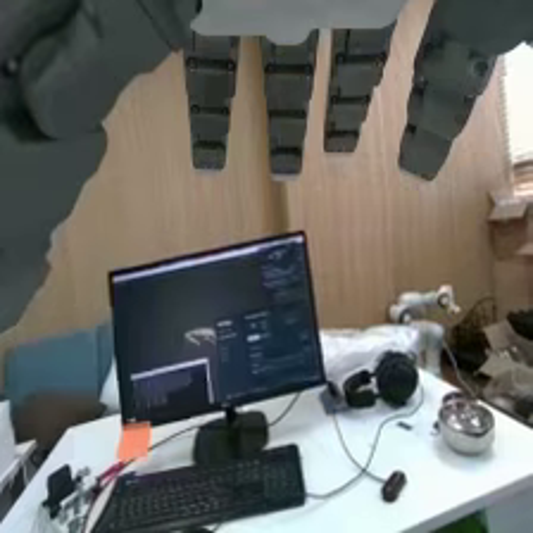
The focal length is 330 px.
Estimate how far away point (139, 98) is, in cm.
245.8
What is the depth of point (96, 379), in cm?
213.1
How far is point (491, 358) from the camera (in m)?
2.31
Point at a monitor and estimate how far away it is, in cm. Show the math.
Position in the image: (227, 329)
Edges: (115, 346), (315, 318)
Apparent size = √((315 − 115)² + (346 − 318)²) = 202 px
Actual size ≈ 54.5 cm
Distance = focal length × actual size / apparent size = 330 × 54.5 / 202 = 89.0 cm
